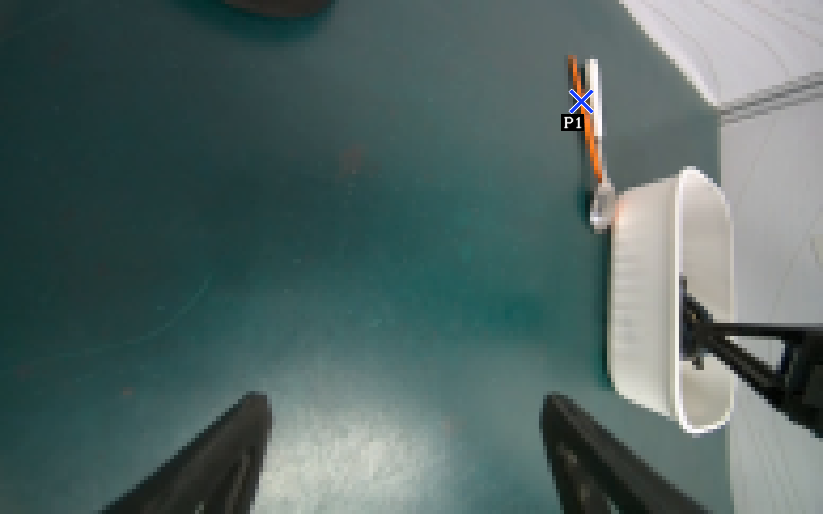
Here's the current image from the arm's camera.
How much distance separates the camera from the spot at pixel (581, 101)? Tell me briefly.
I'd say 30.4 cm.
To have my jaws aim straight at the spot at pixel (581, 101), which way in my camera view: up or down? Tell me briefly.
Up, toward the spot at pixel (581, 101).
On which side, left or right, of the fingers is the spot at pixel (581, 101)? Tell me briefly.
It's right for the spot at pixel (581, 101).
